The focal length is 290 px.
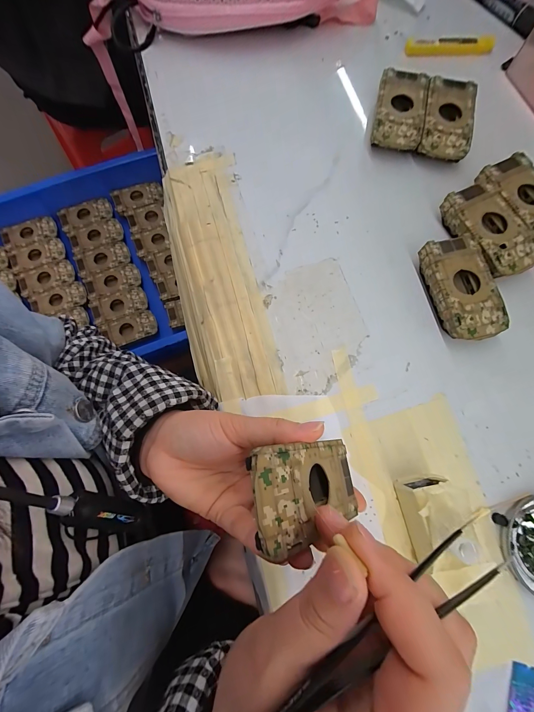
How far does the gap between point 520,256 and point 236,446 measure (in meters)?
0.31

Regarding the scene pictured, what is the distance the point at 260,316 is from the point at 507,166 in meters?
0.29

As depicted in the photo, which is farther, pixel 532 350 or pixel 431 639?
pixel 532 350

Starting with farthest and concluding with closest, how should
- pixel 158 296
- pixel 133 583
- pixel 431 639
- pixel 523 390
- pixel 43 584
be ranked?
pixel 158 296 → pixel 523 390 → pixel 133 583 → pixel 43 584 → pixel 431 639

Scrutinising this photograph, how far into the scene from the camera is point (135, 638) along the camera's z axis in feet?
0.62

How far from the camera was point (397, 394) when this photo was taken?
0.865 feet

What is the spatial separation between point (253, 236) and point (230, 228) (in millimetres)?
26

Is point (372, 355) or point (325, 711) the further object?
point (372, 355)

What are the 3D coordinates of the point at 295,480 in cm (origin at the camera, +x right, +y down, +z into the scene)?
(1.4, 6.5, 14.5)

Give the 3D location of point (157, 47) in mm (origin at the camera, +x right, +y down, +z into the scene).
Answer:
(-140, -385, 385)

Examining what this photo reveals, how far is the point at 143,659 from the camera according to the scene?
0.19 m

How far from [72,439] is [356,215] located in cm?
33.1

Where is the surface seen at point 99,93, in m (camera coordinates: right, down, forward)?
(-0.333, -0.512, 0.591)

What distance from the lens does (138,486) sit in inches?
7.88

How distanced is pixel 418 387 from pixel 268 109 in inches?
15.01

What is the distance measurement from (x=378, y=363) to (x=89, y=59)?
28.04 inches

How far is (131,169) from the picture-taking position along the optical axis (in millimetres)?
549

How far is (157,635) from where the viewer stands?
216mm

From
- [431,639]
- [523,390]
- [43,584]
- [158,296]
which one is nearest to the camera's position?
[431,639]

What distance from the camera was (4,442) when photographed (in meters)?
0.15

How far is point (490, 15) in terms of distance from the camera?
409 mm

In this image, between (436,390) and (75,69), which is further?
(75,69)

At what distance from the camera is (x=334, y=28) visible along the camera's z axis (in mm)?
400
